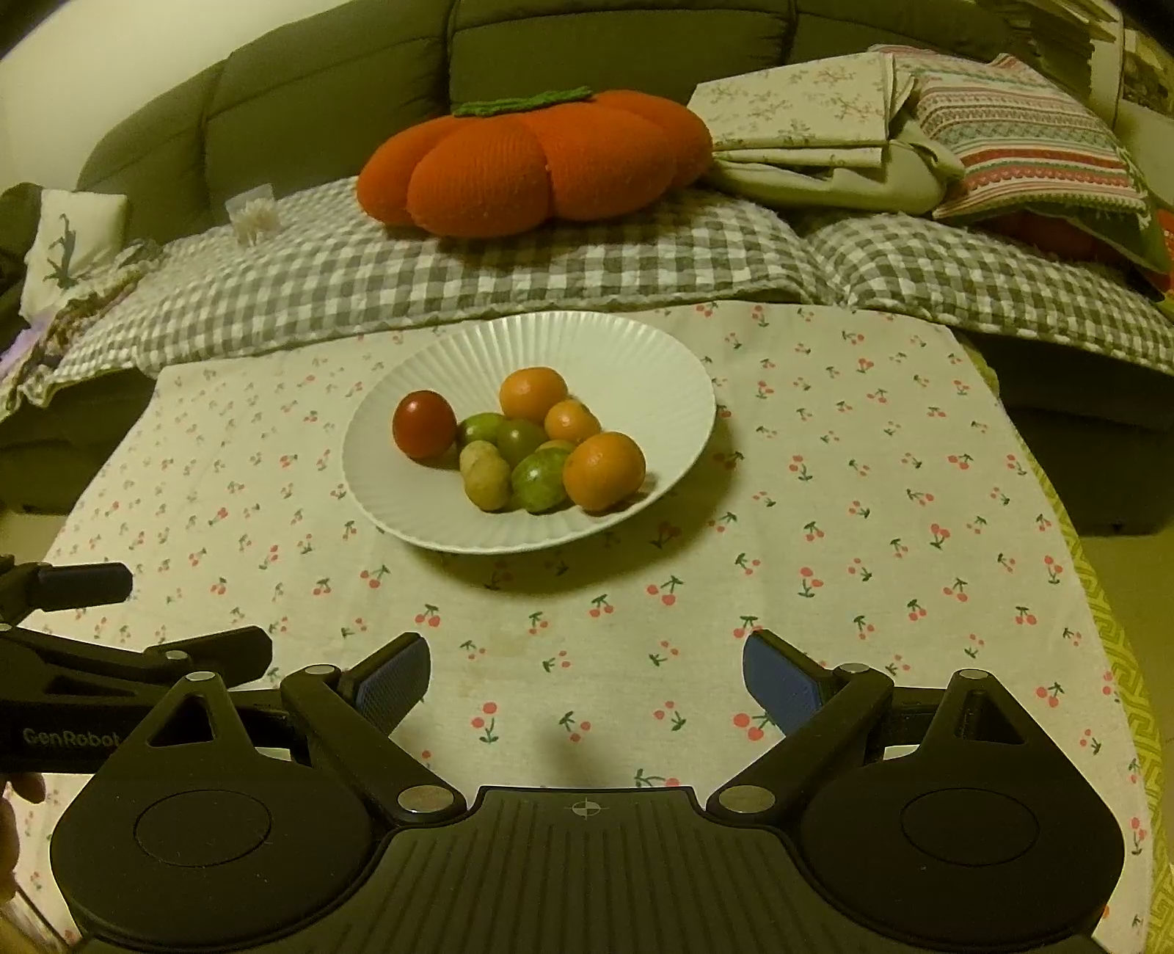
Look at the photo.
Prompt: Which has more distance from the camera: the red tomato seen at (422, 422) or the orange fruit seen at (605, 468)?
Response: I'd go with the red tomato.

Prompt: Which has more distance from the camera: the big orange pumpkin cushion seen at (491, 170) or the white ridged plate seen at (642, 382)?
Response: I'd go with the big orange pumpkin cushion.

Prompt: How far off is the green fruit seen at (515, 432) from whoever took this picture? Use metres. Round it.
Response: Somewhere near 0.30 m.

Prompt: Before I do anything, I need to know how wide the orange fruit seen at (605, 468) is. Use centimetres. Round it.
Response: It's about 4 cm across.

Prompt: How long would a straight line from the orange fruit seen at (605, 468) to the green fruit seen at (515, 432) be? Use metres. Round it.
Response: Best guess: 0.09 m.

